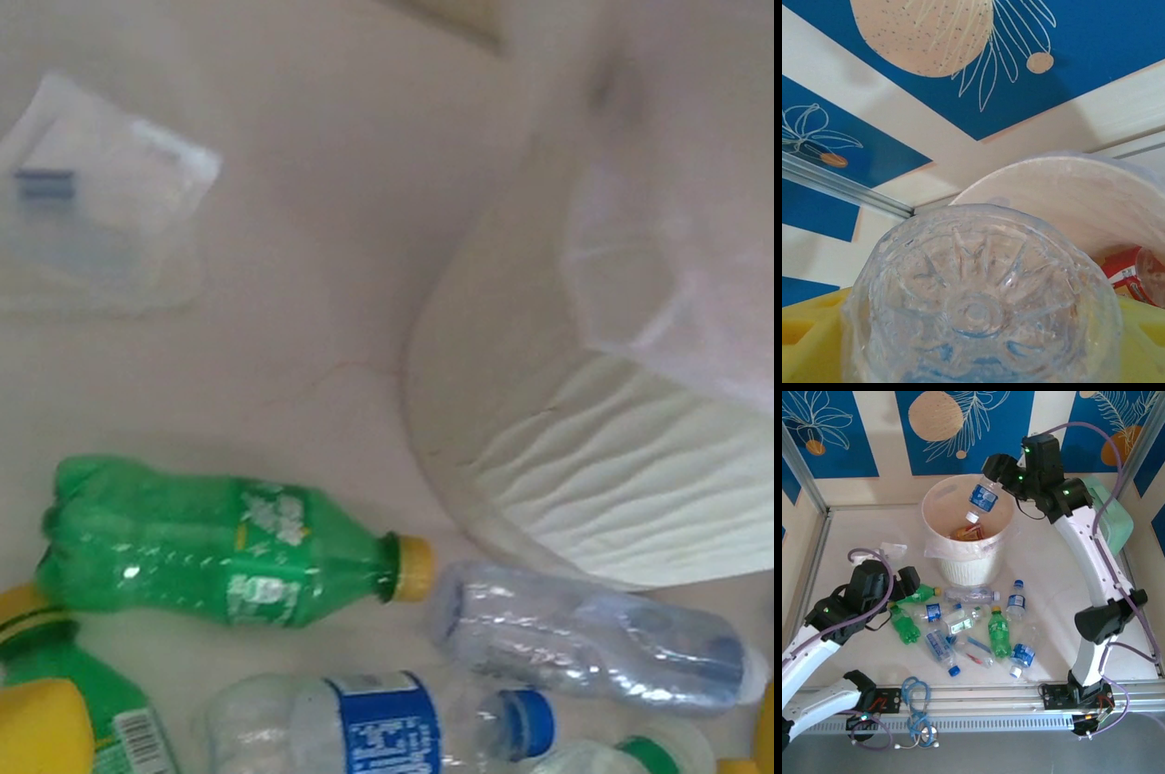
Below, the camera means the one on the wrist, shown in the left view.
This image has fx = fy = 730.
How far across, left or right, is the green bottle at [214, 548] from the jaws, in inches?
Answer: Around 3.0 inches to the left.
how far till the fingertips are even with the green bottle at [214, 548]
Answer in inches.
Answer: 6.4 inches.
